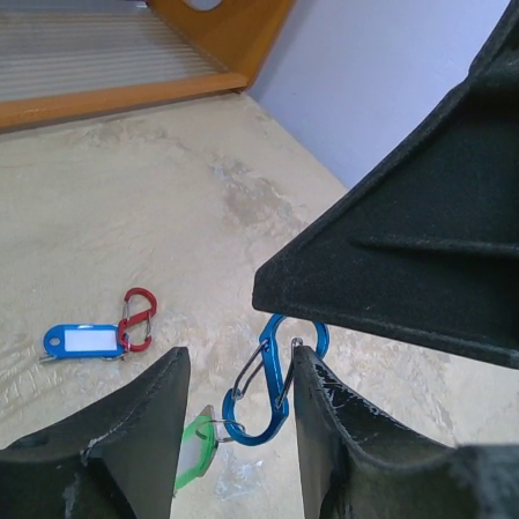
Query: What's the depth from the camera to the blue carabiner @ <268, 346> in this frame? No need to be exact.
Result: around 15 cm
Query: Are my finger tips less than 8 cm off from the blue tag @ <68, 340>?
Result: no
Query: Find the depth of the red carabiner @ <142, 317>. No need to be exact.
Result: around 30 cm
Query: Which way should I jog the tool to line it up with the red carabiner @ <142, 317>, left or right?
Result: left
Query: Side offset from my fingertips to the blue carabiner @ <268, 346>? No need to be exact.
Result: right by 1 cm
